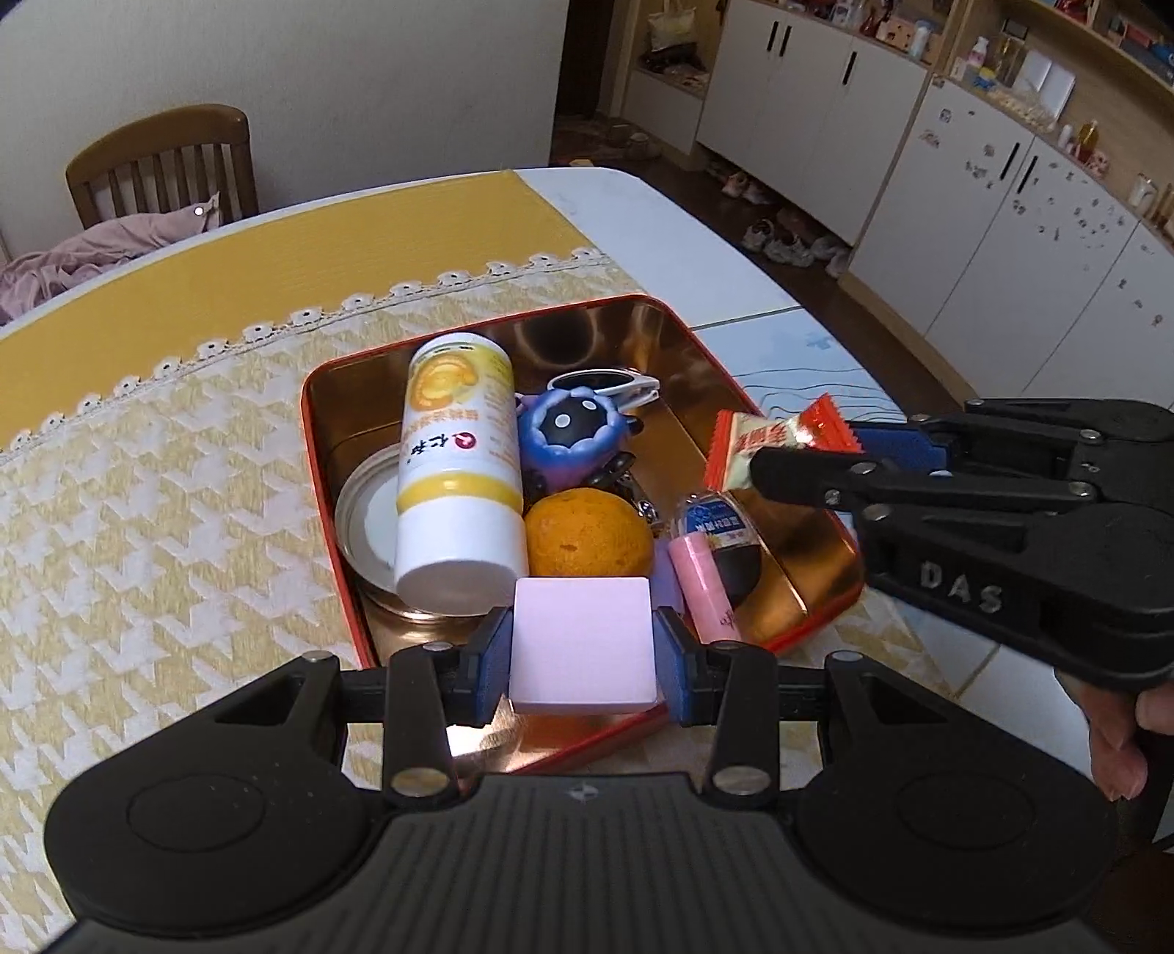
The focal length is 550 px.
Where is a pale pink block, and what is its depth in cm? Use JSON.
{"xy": [584, 646], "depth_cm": 14.1}
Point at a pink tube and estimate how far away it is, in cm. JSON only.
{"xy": [706, 591], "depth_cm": 21.6}
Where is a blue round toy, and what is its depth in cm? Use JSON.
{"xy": [569, 437], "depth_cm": 22.2}
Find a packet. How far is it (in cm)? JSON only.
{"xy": [778, 437], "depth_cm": 17.5}
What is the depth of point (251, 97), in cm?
70.1
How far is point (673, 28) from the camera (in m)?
2.06
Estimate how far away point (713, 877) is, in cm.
4.5
